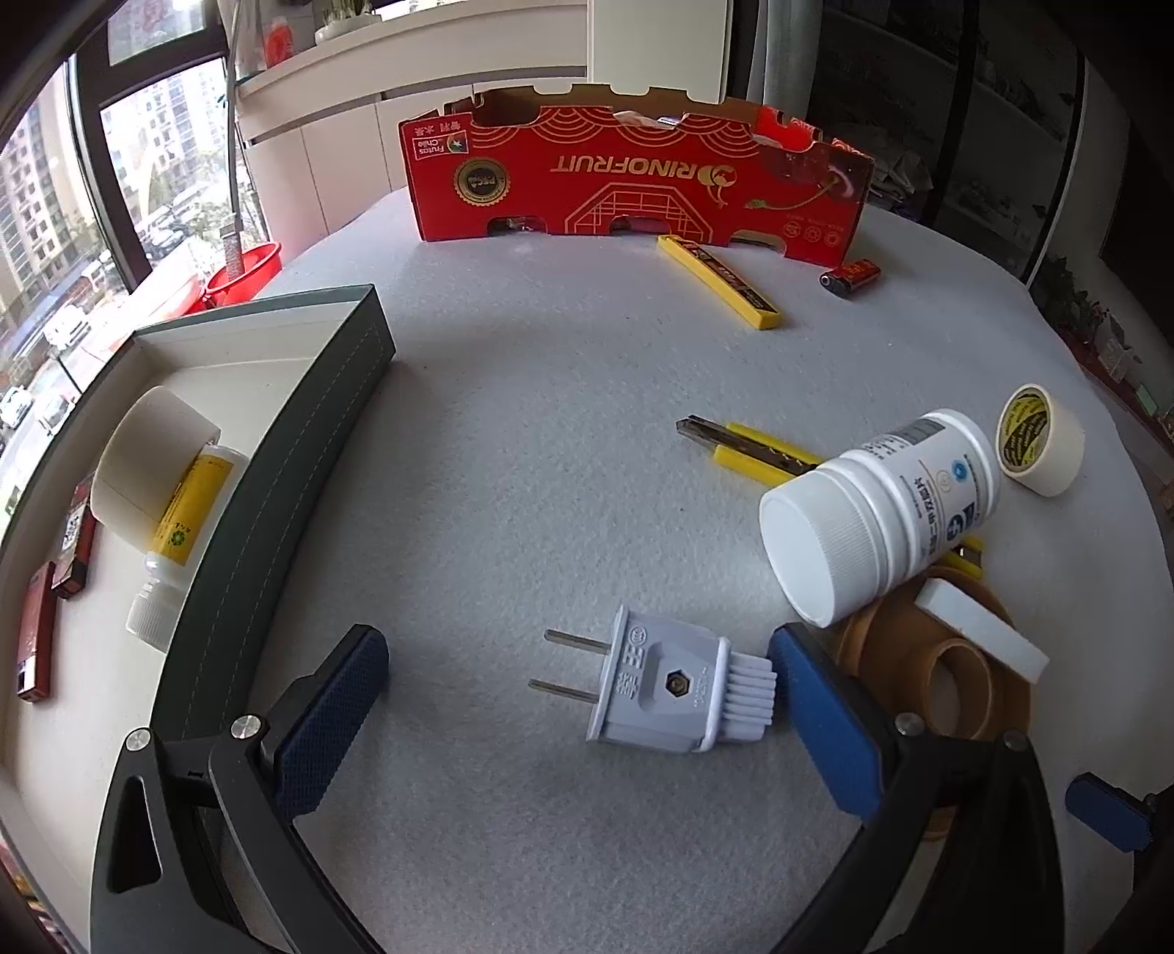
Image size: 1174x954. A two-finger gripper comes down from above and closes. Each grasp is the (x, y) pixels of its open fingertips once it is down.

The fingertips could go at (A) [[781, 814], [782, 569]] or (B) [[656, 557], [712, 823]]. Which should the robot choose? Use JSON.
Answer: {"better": "B", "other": "misses"}

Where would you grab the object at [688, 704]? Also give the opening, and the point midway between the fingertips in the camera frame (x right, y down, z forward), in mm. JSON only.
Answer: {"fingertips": [[661, 797], [691, 593]], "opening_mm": 54, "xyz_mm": [25, 47, 102]}

